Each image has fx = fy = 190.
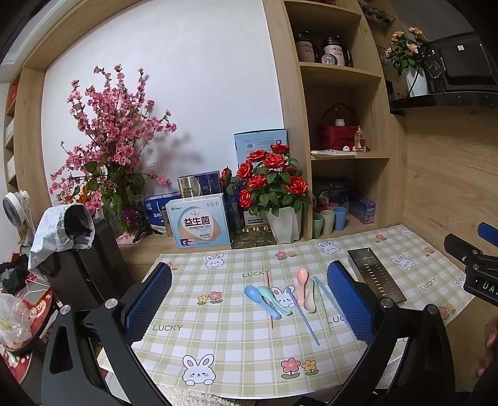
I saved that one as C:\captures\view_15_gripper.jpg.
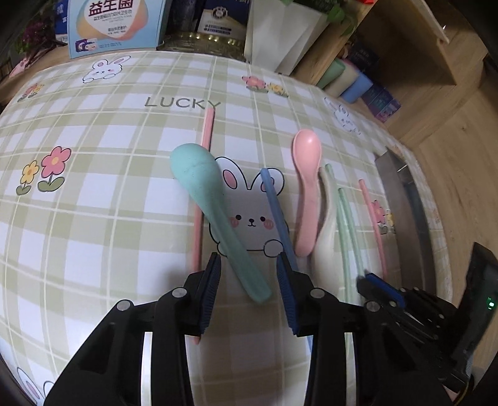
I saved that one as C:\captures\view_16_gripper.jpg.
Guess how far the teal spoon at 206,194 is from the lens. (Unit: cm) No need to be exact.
Roughly 14cm
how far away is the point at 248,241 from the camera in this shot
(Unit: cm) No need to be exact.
Roughly 15cm
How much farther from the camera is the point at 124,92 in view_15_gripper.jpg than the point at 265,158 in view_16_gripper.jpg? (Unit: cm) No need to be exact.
67cm
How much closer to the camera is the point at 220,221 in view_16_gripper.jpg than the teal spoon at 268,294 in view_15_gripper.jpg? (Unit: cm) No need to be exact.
38cm
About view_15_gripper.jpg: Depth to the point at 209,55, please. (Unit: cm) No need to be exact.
Roughly 85cm
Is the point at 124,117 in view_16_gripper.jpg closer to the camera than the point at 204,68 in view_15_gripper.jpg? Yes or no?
Yes
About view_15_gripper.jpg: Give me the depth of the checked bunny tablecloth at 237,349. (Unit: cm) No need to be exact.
Roughly 35cm
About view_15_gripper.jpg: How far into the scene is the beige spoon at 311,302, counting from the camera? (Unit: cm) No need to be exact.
Roughly 47cm
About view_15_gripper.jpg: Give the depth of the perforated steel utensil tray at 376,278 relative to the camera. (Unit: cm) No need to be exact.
Roughly 48cm
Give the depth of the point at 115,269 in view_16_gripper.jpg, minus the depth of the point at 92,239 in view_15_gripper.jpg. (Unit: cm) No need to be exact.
-47cm
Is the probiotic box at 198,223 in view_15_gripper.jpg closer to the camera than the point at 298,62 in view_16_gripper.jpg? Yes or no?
No
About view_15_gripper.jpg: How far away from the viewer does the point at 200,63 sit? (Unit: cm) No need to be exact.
Roughly 87cm
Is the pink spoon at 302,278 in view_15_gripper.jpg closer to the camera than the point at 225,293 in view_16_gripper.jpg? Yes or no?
No
